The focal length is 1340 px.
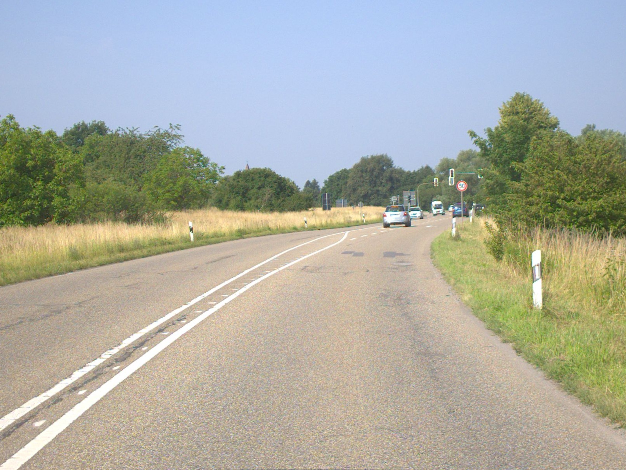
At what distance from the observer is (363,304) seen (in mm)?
22305

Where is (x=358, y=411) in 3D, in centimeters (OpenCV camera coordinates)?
(37, 139, 1065)

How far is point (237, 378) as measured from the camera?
41.2 ft

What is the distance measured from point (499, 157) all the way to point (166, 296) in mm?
53662

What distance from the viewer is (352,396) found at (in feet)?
37.3

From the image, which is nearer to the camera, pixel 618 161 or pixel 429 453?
pixel 429 453

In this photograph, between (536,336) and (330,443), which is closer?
(330,443)

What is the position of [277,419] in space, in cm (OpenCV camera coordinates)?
(-27, 138, 1011)

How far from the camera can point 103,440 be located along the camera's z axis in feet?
29.7

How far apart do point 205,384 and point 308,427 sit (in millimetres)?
2531

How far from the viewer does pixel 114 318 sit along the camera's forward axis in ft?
61.5

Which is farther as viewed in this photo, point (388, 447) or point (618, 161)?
point (618, 161)

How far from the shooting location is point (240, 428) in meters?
9.75

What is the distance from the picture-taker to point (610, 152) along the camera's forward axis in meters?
36.2

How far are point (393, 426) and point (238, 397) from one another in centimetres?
180

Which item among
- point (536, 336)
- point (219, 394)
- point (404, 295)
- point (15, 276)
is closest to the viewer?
point (219, 394)

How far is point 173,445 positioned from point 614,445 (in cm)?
300

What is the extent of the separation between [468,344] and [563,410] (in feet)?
17.6

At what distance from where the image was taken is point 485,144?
7562 cm

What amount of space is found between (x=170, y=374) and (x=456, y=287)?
1537 centimetres

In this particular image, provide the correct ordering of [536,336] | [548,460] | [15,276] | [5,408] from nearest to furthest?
[548,460]
[5,408]
[536,336]
[15,276]

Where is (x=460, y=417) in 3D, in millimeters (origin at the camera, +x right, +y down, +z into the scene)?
(1141, 1400, 10395)

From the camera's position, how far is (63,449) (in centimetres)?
863
